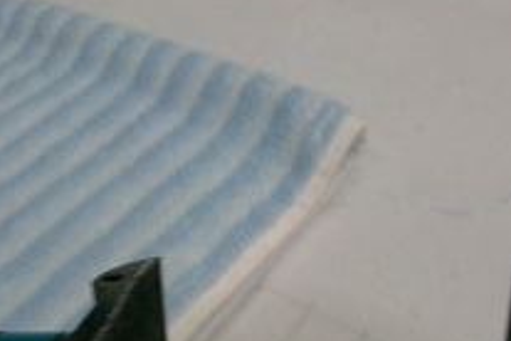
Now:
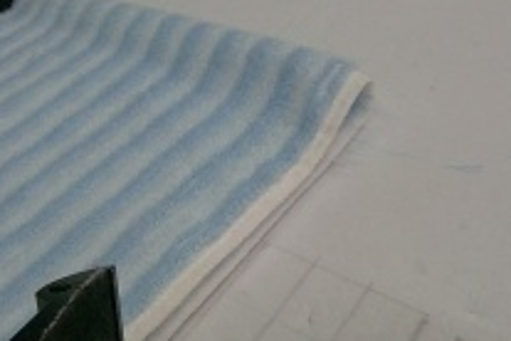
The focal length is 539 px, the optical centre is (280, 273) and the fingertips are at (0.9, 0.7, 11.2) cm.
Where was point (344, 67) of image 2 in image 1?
[339, 111]
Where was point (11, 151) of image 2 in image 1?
out of view
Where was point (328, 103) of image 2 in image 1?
[323, 146]
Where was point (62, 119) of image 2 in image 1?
[48, 148]
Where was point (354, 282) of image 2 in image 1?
[349, 329]
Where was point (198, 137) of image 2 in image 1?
[191, 173]
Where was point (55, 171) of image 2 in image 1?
[42, 205]
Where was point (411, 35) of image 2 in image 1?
[399, 76]
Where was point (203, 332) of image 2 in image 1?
out of view
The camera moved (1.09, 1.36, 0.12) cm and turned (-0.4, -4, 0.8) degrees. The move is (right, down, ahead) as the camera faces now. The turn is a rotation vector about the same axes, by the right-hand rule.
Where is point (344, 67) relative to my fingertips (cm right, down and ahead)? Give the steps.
Match in image 1: (339, 111)
Lens distortion: small
Corrected for the turn = (339, 111) rotated by (0.4, 4, -0.8) degrees = (375, 104)
Shift in y = 104 − 67 = 37 px
Pixels from centre = 104 − 273 = -169 px
Depth = (focal length × move down − pixels from centre × move ahead) ÷ shift = (539 × 1.36 − (-169) × 0.12) ÷ 37 = (733.04 − (-20.28)) ÷ 37 = 753.32 ÷ 37 = 20.4 cm
Right of the camera = (x − centre x) × depth ÷ focal length = (344 − 280) × 20.4 ÷ 539 = 2.4 cm
Down from the camera = (y − centre y) × depth ÷ focal length = (67 − 273) × 20.4 ÷ 539 = -7.8 cm
From the fingertips = (right, down, depth) − fingertips = (2.4, -7.8, 20.4) − (0.9, 0.7, 11.2) = (1.5, -8.5, 9.2) cm
Is that point where the fingertips would close? no
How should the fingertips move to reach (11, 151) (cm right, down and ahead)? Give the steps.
Match in image 1: out of view, so can't triangulate
Depth by eye ≈ 23.2 cm
Right of the camera = (x − centre x) × depth ÷ focal length = (11 − 280) × 23.2 ÷ 539 = -11.6 cm
Down from the camera = (y − centre y) × depth ÷ focal length = (151 − 273) × 23.2 ÷ 539 = -5.3 cm
From the fingertips = (right, down, depth) − fingertips = (-11.6, -5.3, 23.2) − (0.9, 0.7, 11.2) = (-12.5, -6.0, 12.0) cm
Is that point where the fingertips would close? no
